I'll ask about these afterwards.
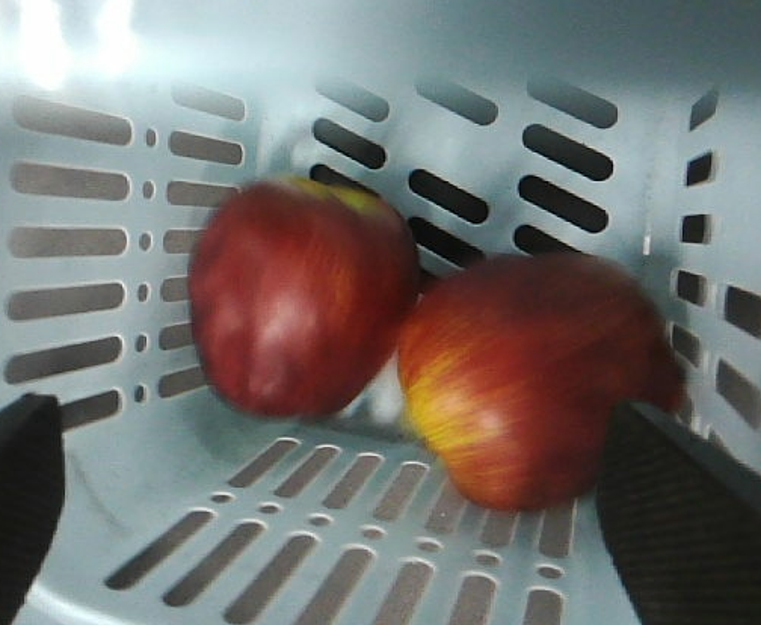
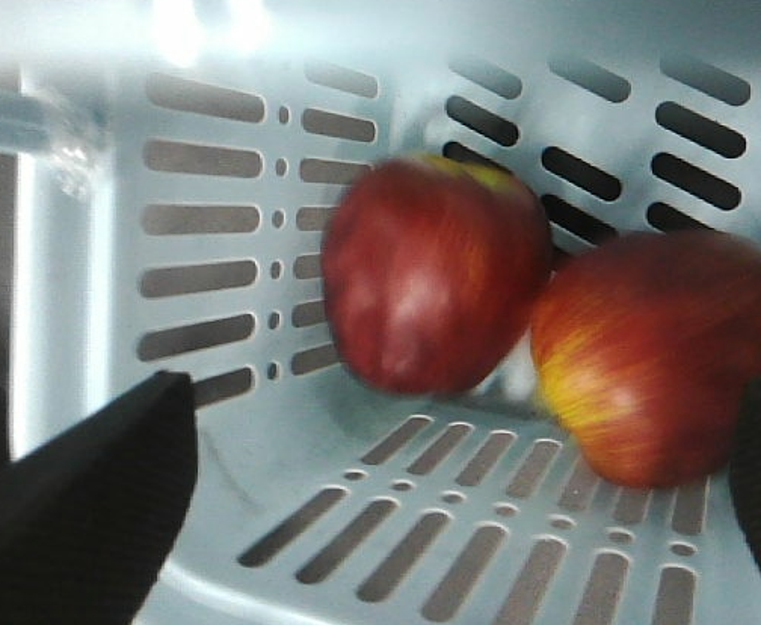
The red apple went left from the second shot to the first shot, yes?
Yes
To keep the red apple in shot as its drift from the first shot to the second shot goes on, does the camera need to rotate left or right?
Right
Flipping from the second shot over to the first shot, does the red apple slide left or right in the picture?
Left
